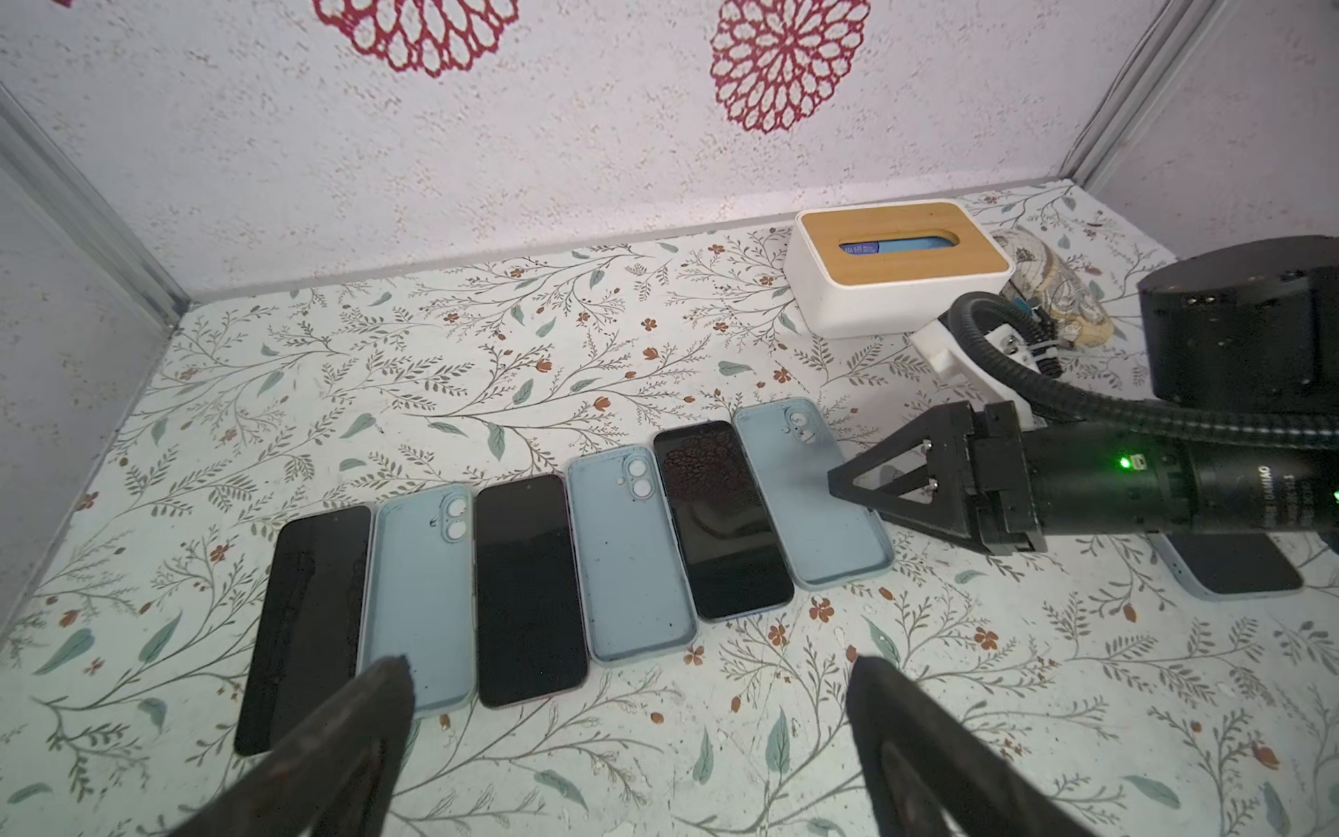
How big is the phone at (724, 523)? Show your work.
Actual size: about 14.5 cm
Opposite edges: (698, 424), (749, 613)
Size in pixels = sqrt((749 - 698)^2 + (613 - 424)^2) = 196 px
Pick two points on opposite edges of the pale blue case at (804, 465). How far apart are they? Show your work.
Actual size: about 14.9 cm
Opposite edges: (779, 400), (849, 580)
Size in pixels = sqrt((849 - 779)^2 + (580 - 400)^2) = 193 px
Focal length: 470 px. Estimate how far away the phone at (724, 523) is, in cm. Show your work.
Distance from the camera = focal length * actual size / size in pixels = 470 * 14.5 / 196 = 34.8 cm
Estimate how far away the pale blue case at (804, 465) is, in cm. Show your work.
Distance from the camera = focal length * actual size / size in pixels = 470 * 14.9 / 193 = 36.3 cm
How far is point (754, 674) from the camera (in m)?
0.297
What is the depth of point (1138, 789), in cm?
25.9
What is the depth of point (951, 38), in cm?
51.7
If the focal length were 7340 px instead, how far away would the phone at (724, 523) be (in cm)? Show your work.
Distance from the camera = focal length * actual size / size in pixels = 7340 * 14.5 / 196 = 543.0 cm
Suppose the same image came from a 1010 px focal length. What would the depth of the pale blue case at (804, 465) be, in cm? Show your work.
Distance from the camera = focal length * actual size / size in pixels = 1010 * 14.9 / 193 = 78.0 cm
